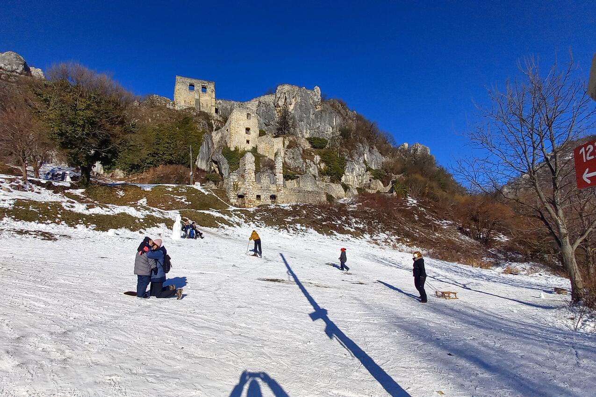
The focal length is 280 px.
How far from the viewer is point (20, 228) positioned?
449 inches

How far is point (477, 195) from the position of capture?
30.9 ft

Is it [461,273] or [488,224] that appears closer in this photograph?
[461,273]

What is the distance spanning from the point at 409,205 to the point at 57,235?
37731 millimetres

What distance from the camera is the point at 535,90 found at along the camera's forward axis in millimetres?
7867

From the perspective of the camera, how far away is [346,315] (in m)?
6.17

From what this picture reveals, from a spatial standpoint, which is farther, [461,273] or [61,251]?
[461,273]

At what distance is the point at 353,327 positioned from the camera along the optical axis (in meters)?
5.39

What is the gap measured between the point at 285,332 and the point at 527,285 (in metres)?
15.6

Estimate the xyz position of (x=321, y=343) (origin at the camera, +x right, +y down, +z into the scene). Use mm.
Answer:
(383, 2327, 4578)

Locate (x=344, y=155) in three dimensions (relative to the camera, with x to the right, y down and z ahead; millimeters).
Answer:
(8291, -7747, 51000)

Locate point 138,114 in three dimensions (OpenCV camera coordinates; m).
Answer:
(-25.71, -13.61, 45.91)

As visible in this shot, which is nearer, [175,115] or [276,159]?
[276,159]

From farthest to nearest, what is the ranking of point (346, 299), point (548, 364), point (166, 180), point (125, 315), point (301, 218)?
point (166, 180)
point (301, 218)
point (346, 299)
point (125, 315)
point (548, 364)

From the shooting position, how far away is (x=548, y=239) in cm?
1148

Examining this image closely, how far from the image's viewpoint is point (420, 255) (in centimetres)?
899

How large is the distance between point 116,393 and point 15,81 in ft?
157

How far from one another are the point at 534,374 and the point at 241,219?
19861 millimetres

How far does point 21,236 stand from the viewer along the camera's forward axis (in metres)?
10.8

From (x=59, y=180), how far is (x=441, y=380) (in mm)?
28076

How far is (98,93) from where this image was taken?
2050cm

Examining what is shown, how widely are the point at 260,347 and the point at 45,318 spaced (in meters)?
3.08

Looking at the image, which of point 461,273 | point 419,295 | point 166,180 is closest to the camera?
point 419,295
